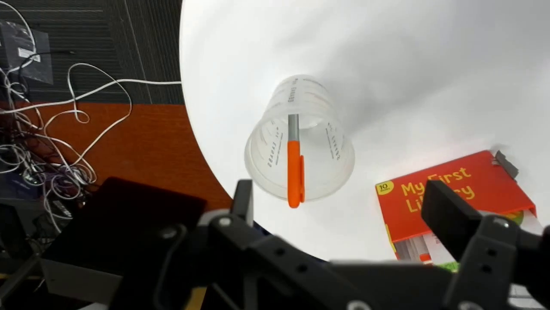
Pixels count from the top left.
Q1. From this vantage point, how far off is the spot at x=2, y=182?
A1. ~142.6 cm

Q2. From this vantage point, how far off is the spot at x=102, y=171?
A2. ~135.6 cm

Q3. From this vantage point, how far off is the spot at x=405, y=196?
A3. ~37.7 cm

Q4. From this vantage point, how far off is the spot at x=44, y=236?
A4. ~160.1 cm

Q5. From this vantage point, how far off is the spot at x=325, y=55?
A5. ~33.1 cm

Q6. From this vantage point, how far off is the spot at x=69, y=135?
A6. ~127.0 cm

